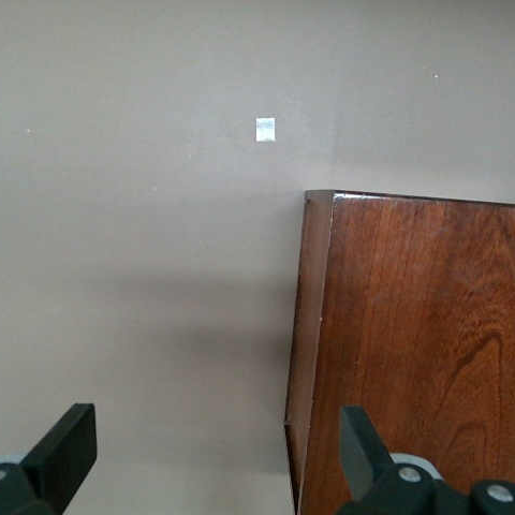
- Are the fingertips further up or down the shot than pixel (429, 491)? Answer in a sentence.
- The fingertips are further up in the shot.
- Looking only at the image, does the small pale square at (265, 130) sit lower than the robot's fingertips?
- No.
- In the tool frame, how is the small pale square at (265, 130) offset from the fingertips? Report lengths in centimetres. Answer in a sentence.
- The TCP reaches the small pale square at (265, 130) after a tool-frame translation of 3.5 centimetres right, 20.0 centimetres up and 39.7 centimetres forward.
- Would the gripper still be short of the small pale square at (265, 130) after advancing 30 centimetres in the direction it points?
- yes
